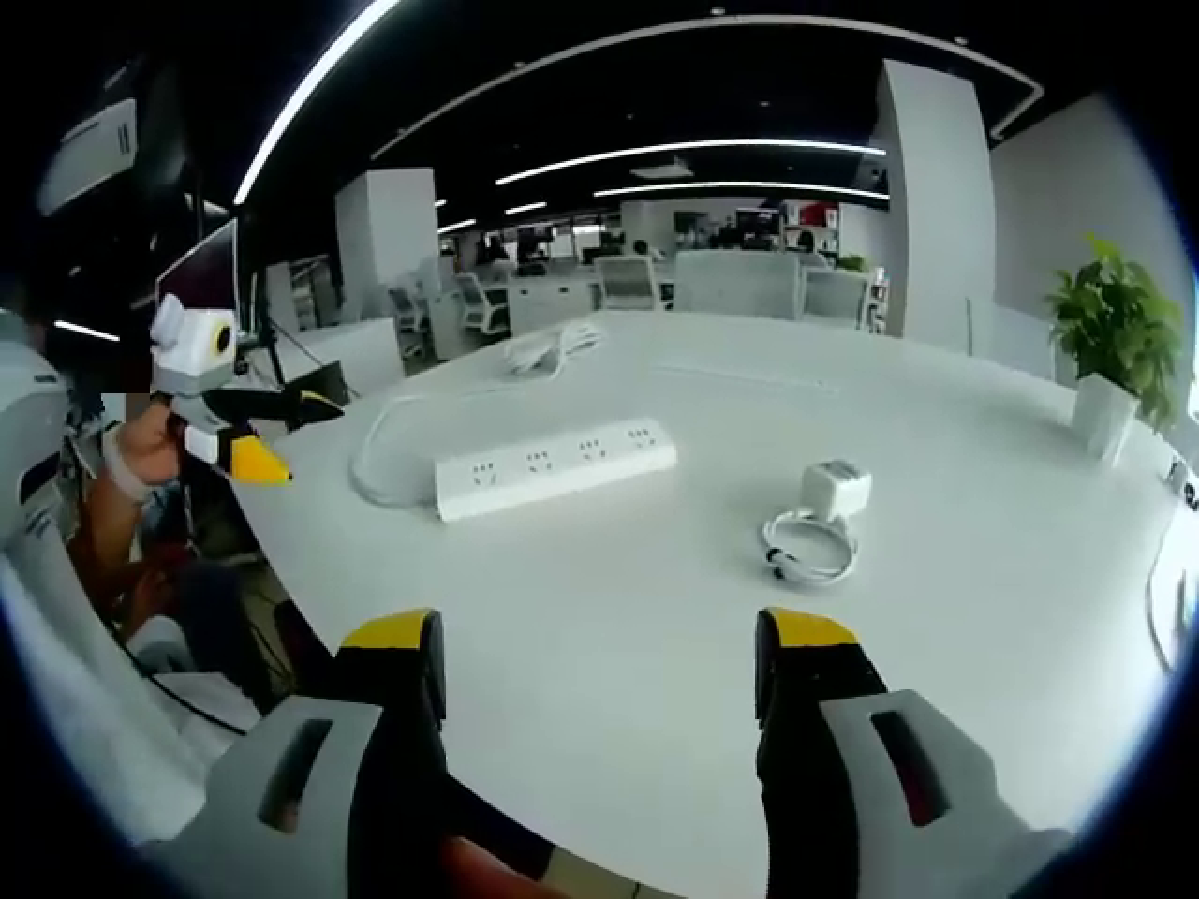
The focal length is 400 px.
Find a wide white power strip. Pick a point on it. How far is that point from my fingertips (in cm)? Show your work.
Where the fingertips would meet: at (632, 609), depth ≈ 12.8 cm
Wide white power strip: at (510, 476), depth ≈ 30.6 cm
Forward = object depth − fingertip depth = 30.6 − 12.8 = 17.8 cm
Right of the fingertips ≈ -8.1 cm
Down from the fingertips ≈ -3.2 cm
Straight-line distance = √(forward² + right² + down²) = √(17.8² + (-8.1)² + (-3.2)²) = 19.8 cm
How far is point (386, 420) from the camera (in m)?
0.512
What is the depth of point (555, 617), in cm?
21.0
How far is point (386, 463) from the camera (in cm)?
39.5
